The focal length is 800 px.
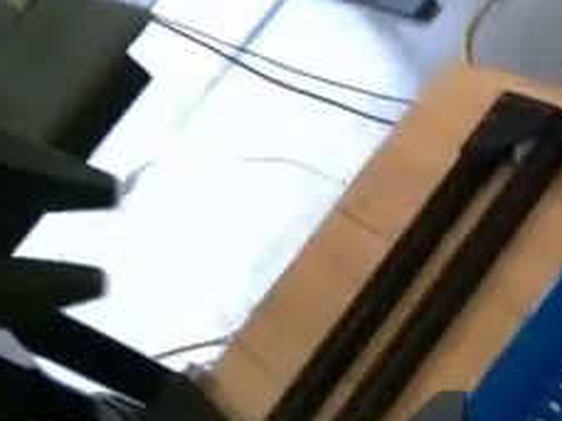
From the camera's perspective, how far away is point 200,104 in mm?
2872

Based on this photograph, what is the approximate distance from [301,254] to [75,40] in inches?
12.48

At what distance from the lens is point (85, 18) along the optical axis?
0.841 meters

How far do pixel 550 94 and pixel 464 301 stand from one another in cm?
17.4

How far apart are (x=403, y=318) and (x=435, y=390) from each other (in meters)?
0.062

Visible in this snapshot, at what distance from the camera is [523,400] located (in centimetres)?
27.6

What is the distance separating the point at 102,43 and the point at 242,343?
31.3 cm

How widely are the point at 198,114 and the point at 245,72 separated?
0.209 metres

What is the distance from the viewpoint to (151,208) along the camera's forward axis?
2.687 meters

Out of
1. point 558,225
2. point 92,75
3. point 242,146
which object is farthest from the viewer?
point 242,146

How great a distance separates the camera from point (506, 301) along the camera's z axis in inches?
20.00

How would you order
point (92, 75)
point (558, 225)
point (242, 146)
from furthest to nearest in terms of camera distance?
point (242, 146) → point (92, 75) → point (558, 225)

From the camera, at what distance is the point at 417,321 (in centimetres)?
53.5

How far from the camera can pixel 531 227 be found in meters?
0.529

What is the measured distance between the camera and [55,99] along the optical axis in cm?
78.2

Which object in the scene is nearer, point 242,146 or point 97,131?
point 97,131

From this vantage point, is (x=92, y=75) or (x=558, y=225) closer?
(x=558, y=225)

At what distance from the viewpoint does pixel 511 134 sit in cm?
57.5

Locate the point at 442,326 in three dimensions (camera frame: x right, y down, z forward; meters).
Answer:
(0.107, 0.077, 0.529)

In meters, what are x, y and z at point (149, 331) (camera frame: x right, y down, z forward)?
(-0.342, 0.333, 2.325)

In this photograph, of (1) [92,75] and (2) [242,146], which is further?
(2) [242,146]

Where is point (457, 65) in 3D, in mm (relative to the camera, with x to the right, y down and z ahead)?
(148, -123, 675)

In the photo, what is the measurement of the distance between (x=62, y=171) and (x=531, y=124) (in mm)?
425
